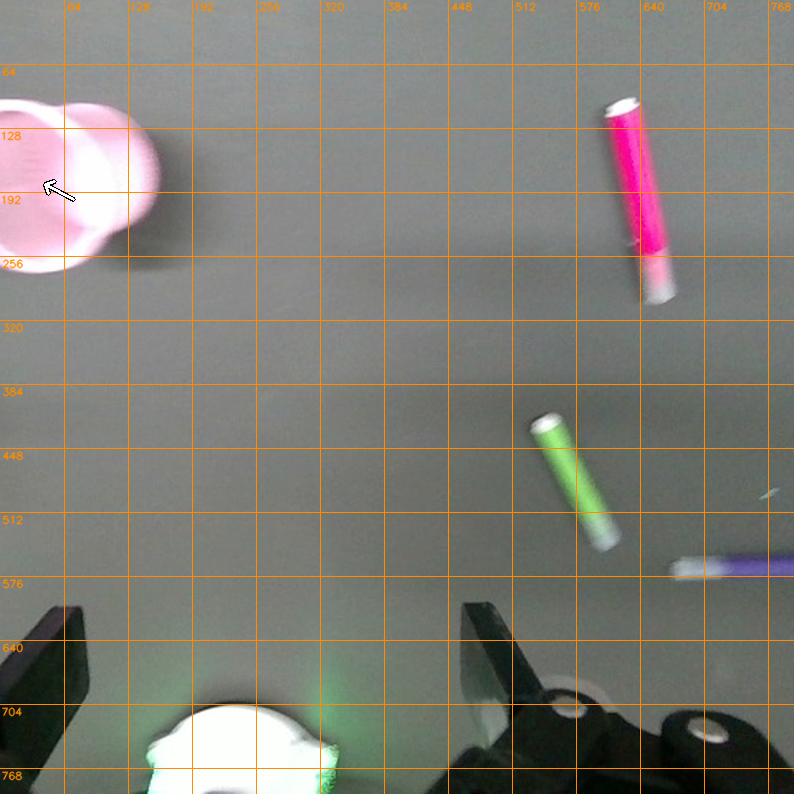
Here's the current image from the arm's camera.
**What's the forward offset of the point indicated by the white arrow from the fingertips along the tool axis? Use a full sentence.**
The forward distance from the fingertips along the approach axis to the point indicated by the white arrow is 0.273m.

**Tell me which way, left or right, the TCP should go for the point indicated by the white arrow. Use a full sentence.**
With the gripper as reference, the point indicated by the white arrow sits to the left.

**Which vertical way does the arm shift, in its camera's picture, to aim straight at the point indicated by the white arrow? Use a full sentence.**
In the gripper's camera frame, the direction toward the point indicated by the white arrow is up.

